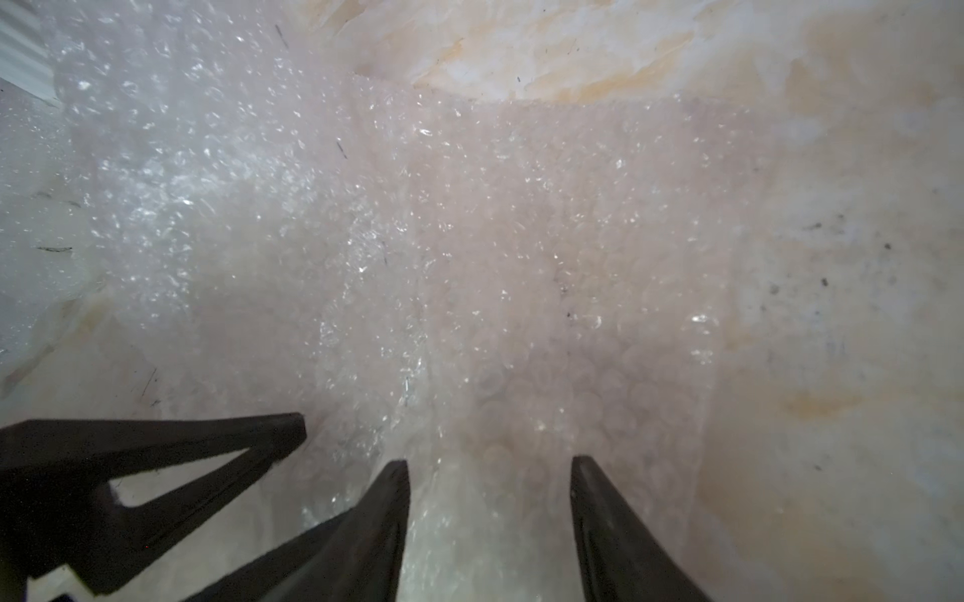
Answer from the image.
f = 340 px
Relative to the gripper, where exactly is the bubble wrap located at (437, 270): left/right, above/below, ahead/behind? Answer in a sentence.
That's 2.4 centimeters left, 2.7 centimeters up and 8.4 centimeters forward.
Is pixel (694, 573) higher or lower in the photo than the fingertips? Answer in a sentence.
Pixel (694, 573) is lower in the photo.
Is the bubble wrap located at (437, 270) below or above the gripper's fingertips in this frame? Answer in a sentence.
The bubble wrap located at (437, 270) appears above the gripper's fingertips in the frame.
